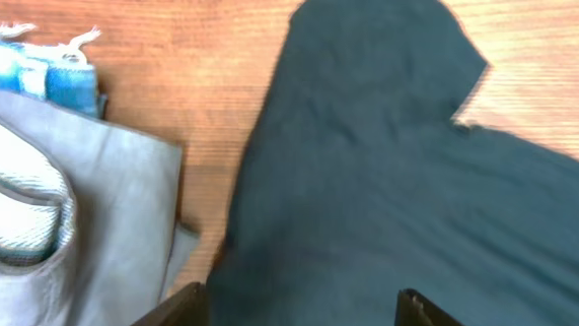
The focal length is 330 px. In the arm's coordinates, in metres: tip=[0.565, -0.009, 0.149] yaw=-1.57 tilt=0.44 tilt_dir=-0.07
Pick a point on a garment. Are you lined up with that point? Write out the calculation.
Garment: at (391, 201)
Going straight down, the gripper lands at: (295, 224)
Offset right in the image: about 0.073 m
Offset up in the image: about 0.018 m
Image right, in the arm's axes = (cos(yaw), sin(yaw)) = (cos(-1.57), sin(-1.57)) = (0.001, -1.000)
Image up, in the arm's axes = (-sin(yaw), cos(yaw)) = (1.000, 0.001)
Move = offset right * image right + offset up * image up = 0.073 * (0.001, -1.000) + 0.018 * (1.000, 0.001) = (0.018, -0.073) m
New position = tip + move = (0.565, -0.009) + (0.018, -0.073) = (0.583, -0.082) m
Distance to move = sqrt(0.018^2 + (-0.073)^2) = 0.075 m
Lined up (within 0.02 m)? 0.075 >= 0.02, so no
